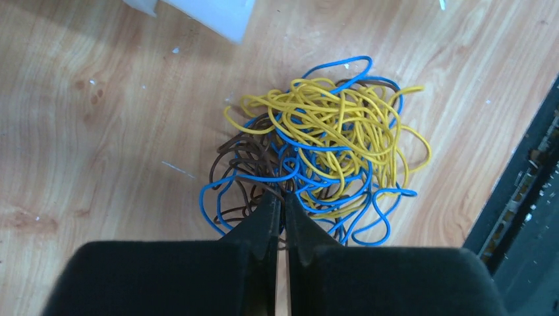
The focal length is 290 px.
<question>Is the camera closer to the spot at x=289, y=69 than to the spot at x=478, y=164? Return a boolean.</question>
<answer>True</answer>
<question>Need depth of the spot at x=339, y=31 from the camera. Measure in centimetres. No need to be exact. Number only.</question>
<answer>17</answer>
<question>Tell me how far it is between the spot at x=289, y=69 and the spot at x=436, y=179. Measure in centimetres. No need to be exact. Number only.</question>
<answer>13</answer>
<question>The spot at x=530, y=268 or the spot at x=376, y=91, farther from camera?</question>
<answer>spot at x=530, y=268</answer>
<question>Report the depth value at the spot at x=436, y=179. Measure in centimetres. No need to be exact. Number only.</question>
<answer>20</answer>
